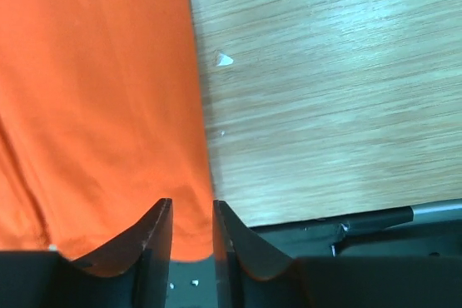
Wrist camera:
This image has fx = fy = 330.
**If the robot picked up the small white scrap located at (224, 60), would it need to carry it left or right to reach the orange cloth located at (67, 112)?**
left

**If the robot picked up the small white scrap located at (224, 60) and carried it over to the orange cloth located at (67, 112), would it move up or down in the image?**
down

**i'm wondering: would 30 mm forward take the fingertips past the orange cloth located at (67, 112)?**
no

